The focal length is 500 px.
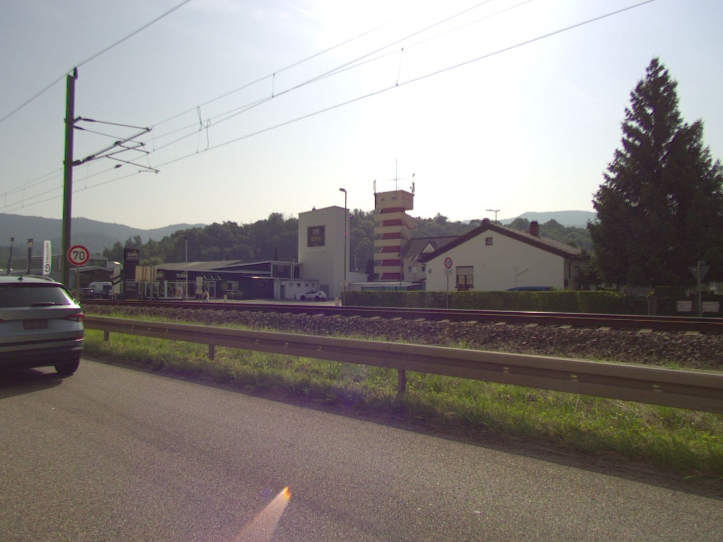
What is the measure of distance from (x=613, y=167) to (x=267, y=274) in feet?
191

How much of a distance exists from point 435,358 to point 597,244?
73.4 ft

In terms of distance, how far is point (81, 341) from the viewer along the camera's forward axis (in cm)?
604

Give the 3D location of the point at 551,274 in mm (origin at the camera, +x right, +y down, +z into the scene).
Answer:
(11335, 241, 30869)

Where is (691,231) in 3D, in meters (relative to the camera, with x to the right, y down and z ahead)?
(15.93, -1.85, 25.38)

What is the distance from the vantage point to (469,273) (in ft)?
111

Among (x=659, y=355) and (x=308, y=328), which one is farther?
(x=308, y=328)

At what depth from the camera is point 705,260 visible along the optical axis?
24.4 m

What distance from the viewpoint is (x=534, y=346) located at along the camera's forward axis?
8.88 meters

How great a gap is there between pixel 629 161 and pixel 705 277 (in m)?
7.75

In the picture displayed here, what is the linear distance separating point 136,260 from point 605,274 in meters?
44.4

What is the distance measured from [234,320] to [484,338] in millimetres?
7587

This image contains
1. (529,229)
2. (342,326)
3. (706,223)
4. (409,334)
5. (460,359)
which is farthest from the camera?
(529,229)

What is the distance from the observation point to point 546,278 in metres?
31.0

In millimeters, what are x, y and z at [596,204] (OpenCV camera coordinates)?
(13755, -3811, 30361)

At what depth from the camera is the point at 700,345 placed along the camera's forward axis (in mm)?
7716

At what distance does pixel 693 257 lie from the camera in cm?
2595

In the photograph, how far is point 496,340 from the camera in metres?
9.42

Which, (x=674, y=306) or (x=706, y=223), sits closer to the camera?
(x=674, y=306)

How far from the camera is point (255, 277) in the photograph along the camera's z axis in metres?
75.7

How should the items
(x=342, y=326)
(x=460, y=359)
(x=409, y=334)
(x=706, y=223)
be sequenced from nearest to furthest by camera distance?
1. (x=460, y=359)
2. (x=409, y=334)
3. (x=342, y=326)
4. (x=706, y=223)

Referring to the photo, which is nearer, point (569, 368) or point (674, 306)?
point (569, 368)

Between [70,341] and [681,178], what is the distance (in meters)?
28.3
